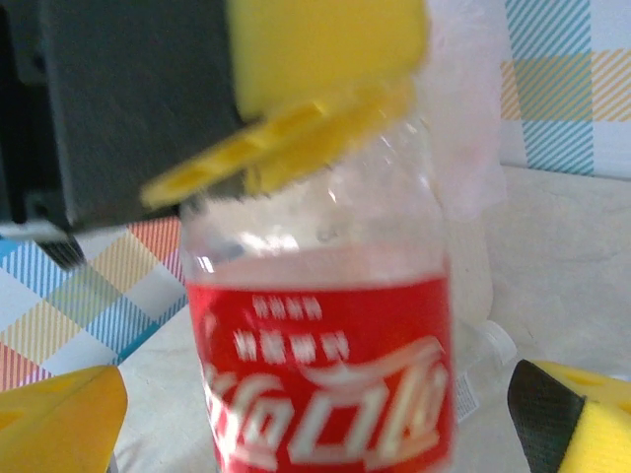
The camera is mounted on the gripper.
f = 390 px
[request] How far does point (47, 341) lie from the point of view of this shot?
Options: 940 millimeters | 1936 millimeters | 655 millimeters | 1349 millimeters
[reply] 655 millimeters
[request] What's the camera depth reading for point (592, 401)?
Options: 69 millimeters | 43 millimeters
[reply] 69 millimeters
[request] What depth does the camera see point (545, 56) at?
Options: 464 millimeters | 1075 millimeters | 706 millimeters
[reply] 464 millimeters
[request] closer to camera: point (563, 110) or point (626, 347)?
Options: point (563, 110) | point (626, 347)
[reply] point (626, 347)
